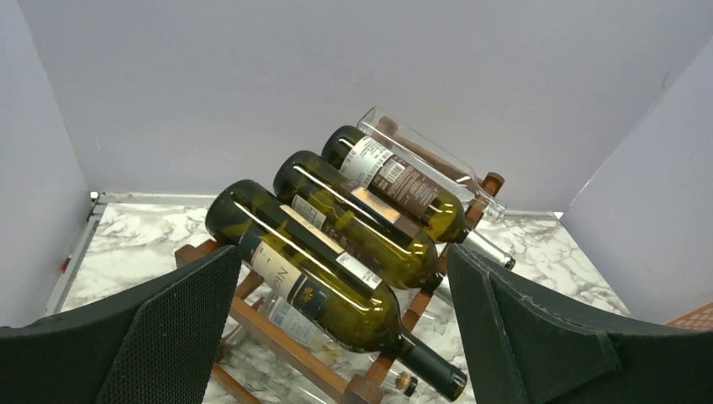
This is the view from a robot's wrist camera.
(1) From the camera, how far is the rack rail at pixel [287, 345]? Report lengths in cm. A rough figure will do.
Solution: About 33 centimeters
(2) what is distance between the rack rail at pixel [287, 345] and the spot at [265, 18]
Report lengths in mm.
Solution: About 487 millimeters
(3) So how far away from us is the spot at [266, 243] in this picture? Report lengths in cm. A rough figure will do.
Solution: About 34 centimeters
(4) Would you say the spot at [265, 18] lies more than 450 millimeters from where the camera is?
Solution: Yes
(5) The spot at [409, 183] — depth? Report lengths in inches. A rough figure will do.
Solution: About 18 inches
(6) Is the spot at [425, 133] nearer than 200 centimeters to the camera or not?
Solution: Yes
